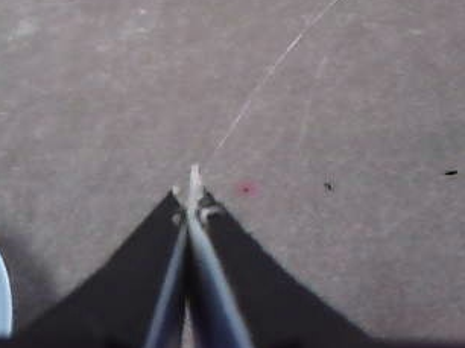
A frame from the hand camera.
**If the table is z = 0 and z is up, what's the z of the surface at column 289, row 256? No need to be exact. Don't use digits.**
Zero inches.

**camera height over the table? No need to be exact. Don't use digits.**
Eight inches.

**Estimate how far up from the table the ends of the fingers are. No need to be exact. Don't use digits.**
Five inches.

